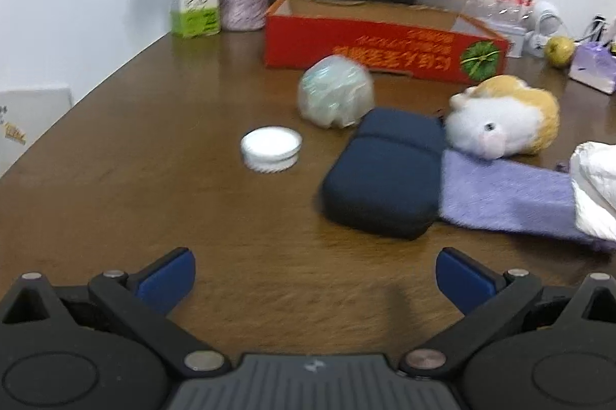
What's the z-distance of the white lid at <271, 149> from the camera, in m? approximately 0.273 metres
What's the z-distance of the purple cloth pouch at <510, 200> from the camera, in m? approximately 0.246 metres
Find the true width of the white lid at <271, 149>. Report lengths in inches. approximately 1.7 inches
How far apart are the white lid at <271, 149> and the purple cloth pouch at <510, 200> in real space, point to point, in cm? approximately 17.8 centimetres
